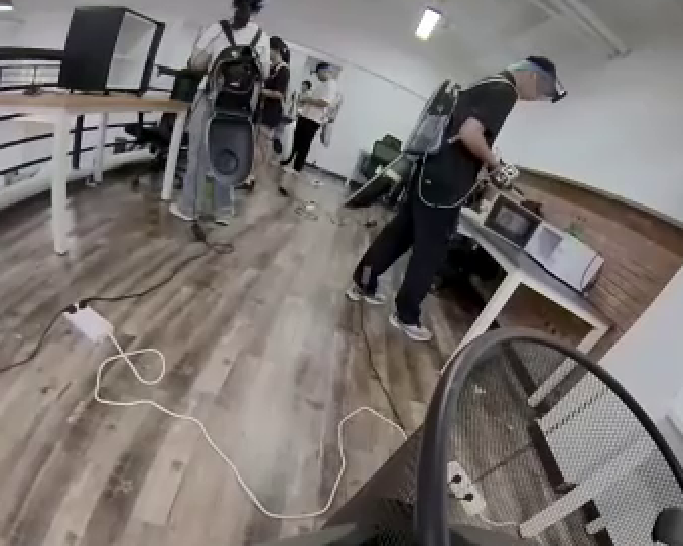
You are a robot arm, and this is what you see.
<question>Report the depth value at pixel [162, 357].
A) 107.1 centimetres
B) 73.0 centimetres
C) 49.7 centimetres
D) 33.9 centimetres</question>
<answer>A)</answer>
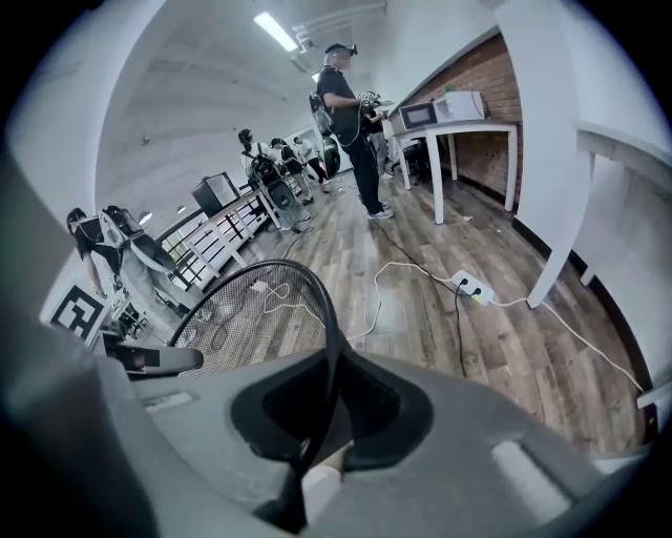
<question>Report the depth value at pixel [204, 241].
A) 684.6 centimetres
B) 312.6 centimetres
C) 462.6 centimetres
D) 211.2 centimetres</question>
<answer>D)</answer>
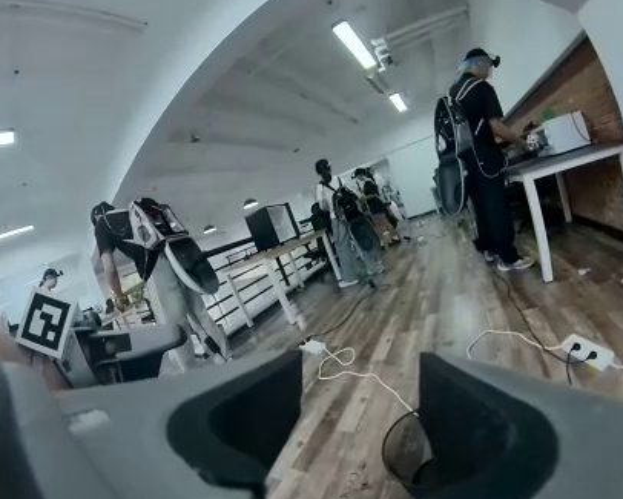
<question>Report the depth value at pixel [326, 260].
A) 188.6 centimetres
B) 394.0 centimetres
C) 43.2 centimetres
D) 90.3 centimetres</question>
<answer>B)</answer>
